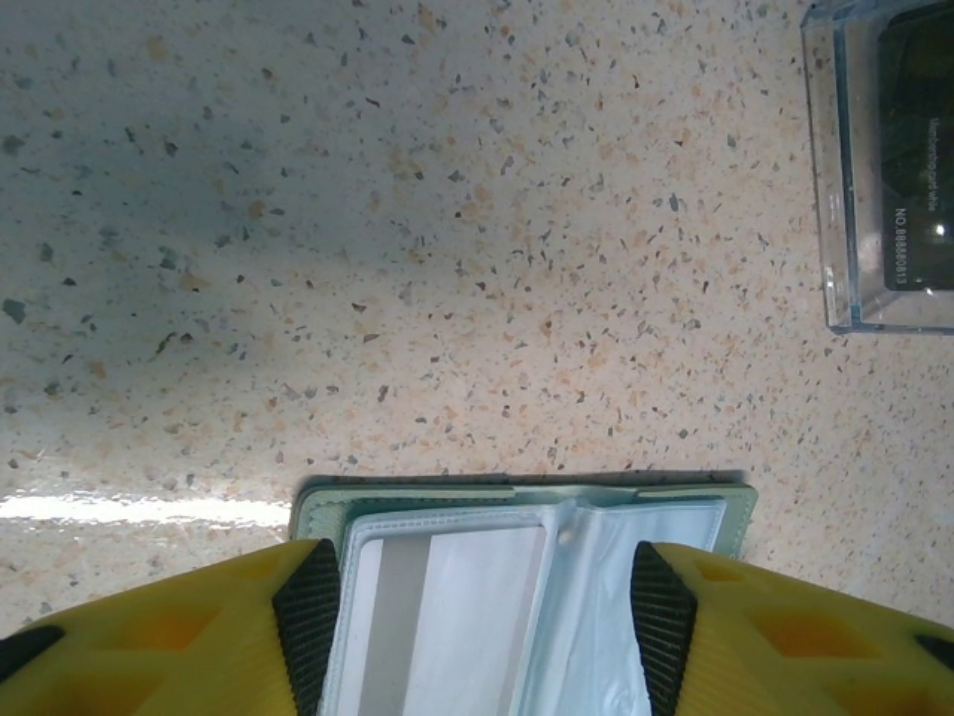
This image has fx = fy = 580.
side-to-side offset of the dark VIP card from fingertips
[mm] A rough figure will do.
122 mm right

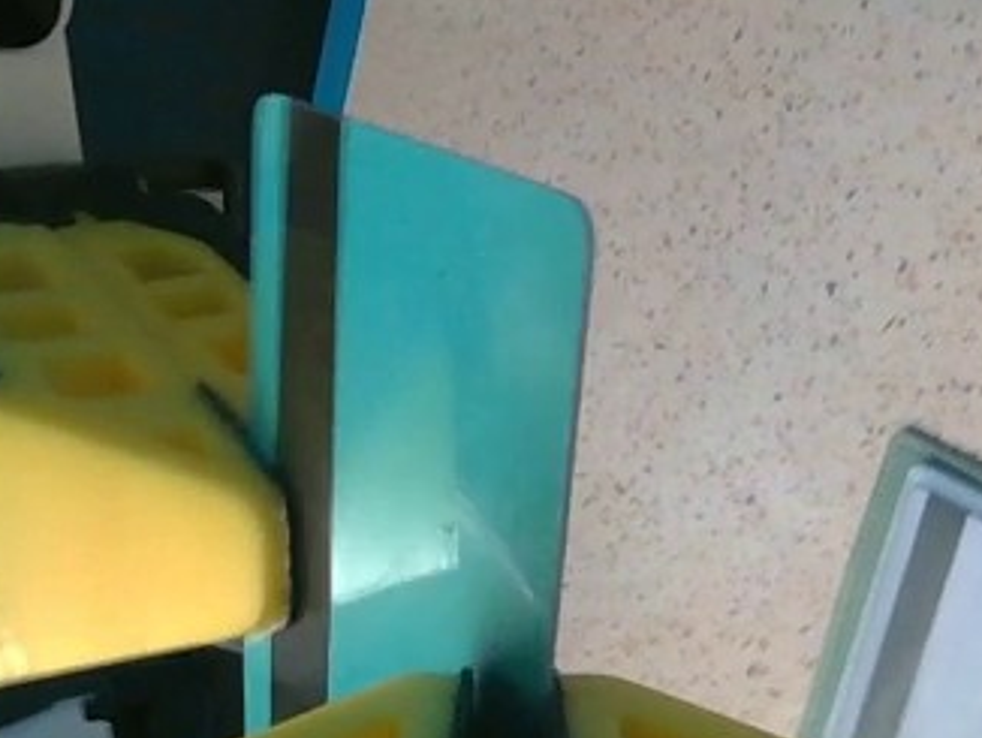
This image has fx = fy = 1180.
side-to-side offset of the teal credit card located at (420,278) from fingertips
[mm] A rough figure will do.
7 mm left

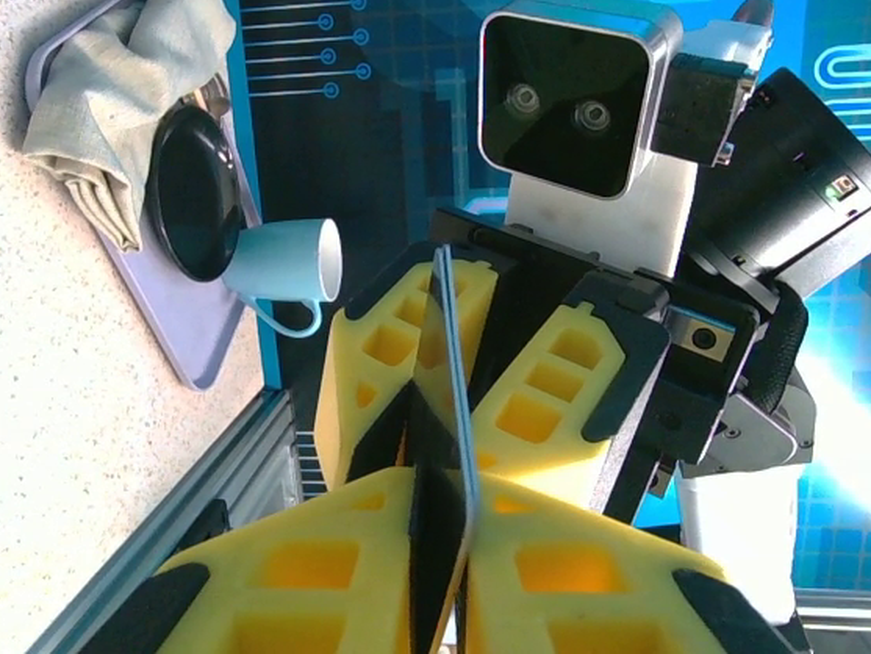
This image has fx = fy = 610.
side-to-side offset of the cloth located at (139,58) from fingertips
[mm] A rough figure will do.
200 mm left

